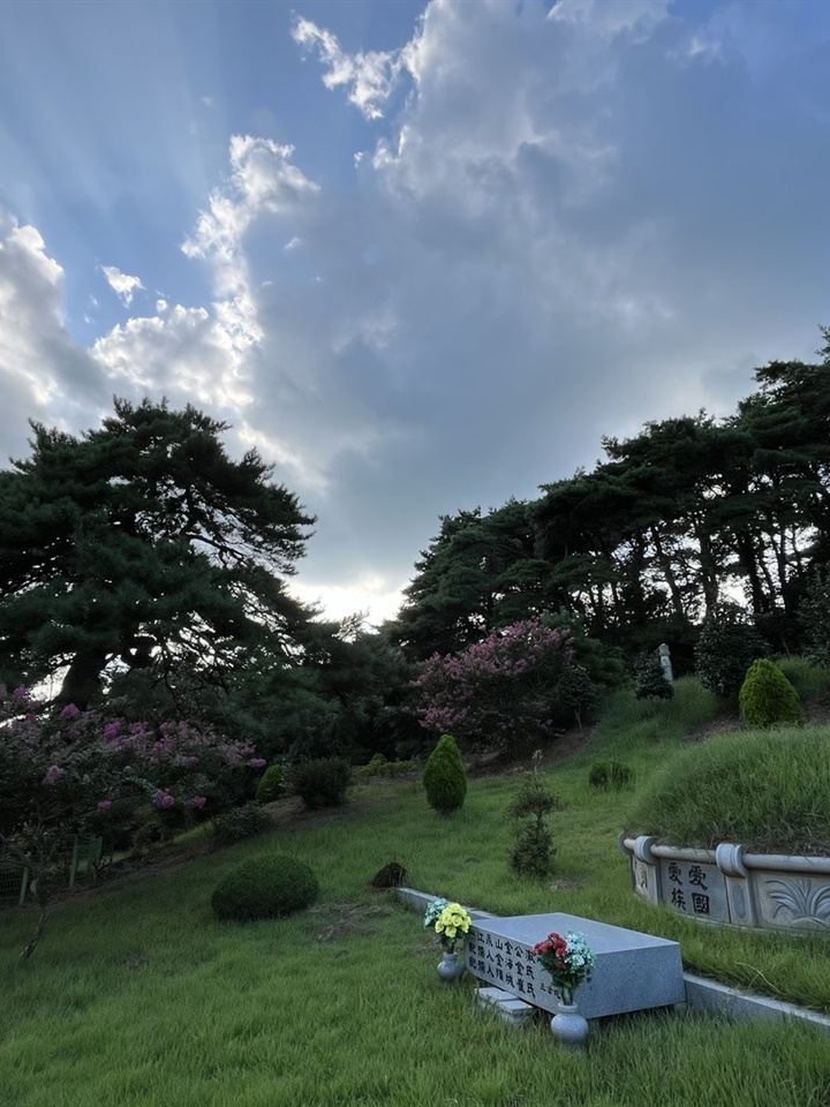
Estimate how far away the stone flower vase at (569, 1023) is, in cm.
324.4
